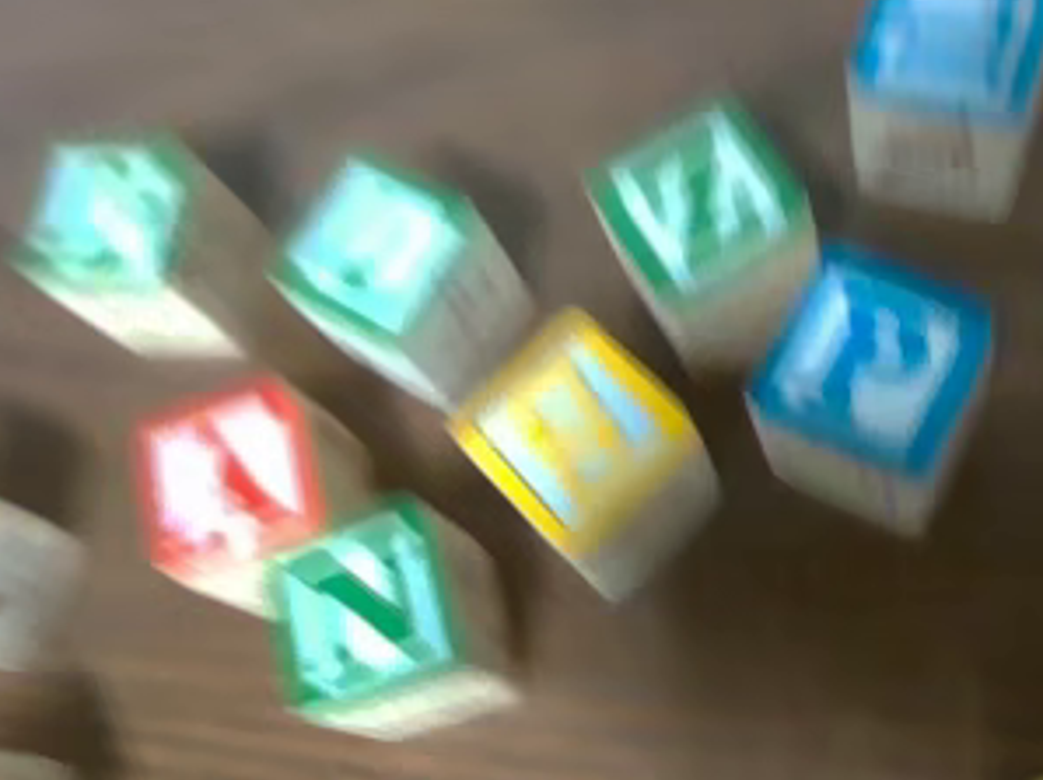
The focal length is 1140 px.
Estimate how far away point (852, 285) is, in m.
0.18
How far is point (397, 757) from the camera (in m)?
0.21
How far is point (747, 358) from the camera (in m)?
0.22
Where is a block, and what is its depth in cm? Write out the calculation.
Position in the image: (869, 390)
Edge pixels: (779, 346), (968, 430)
Apparent span = sqrt((968 - 779)**2 + (430 - 346)**2) = 207 px
Real span ~ 3.2 cm
Depth = focal length * real span / apparent span = 1140 * 3.2 / 207 = 17.6 cm
